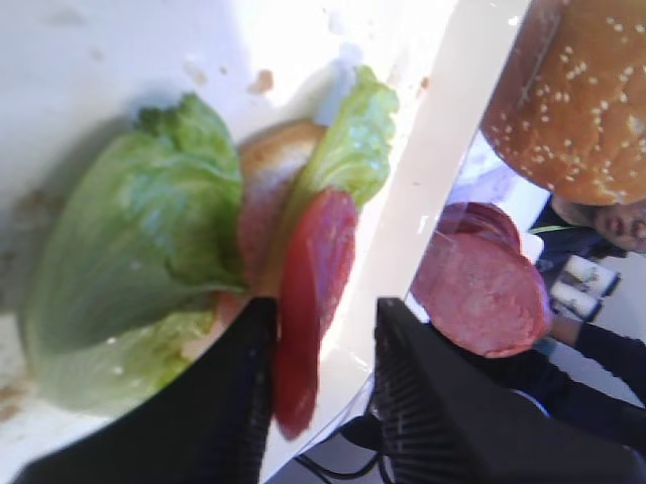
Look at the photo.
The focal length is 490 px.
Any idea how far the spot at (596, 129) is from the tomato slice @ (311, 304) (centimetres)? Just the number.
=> 14.6
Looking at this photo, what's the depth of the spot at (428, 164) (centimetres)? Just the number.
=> 21.2
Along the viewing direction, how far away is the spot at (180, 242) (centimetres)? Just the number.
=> 10.4
